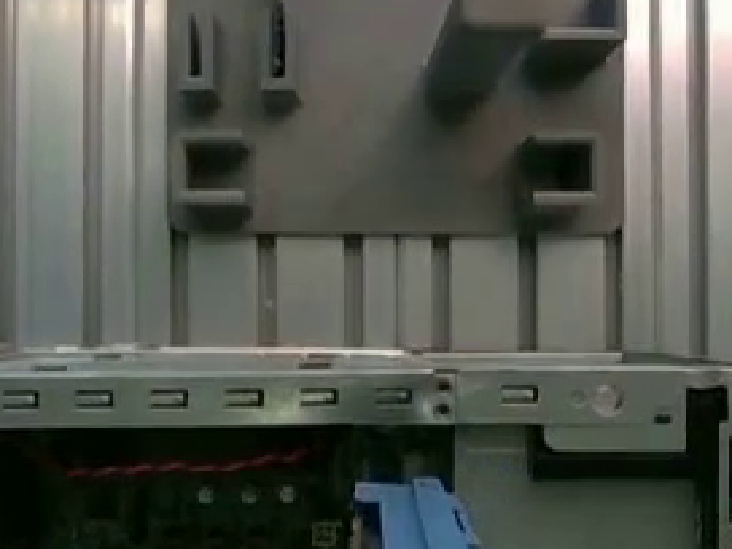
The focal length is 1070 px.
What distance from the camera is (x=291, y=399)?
0.314 meters

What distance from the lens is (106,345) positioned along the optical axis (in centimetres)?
47.8

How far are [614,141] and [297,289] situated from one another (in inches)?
6.28

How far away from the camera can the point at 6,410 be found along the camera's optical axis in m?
0.311

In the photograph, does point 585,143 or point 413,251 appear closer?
point 585,143

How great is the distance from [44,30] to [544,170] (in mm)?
235

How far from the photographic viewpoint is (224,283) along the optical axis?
0.482 meters

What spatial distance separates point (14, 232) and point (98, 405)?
19.7 cm

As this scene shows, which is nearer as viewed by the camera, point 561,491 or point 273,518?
point 561,491

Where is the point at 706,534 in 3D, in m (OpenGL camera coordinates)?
(0.105, -0.080, -0.326)

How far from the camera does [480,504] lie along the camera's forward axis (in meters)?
0.329

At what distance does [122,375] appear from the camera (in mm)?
314

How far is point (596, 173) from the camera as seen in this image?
447 mm

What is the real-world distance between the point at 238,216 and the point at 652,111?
19.6cm

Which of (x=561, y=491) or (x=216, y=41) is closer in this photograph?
(x=561, y=491)

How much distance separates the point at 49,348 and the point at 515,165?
0.742ft

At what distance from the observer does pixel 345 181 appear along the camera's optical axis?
48.1 centimetres

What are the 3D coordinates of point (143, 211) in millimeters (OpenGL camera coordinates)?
(-100, 28, -484)

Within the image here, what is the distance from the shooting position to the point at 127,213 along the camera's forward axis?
19.04 inches

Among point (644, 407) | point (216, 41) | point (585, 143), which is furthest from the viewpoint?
point (216, 41)

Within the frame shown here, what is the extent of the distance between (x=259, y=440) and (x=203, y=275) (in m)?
0.169

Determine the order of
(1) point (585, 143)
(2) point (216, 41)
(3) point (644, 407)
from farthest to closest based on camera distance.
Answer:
(2) point (216, 41) > (1) point (585, 143) > (3) point (644, 407)

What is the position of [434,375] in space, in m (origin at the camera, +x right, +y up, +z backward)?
(0.020, -0.030, -0.316)
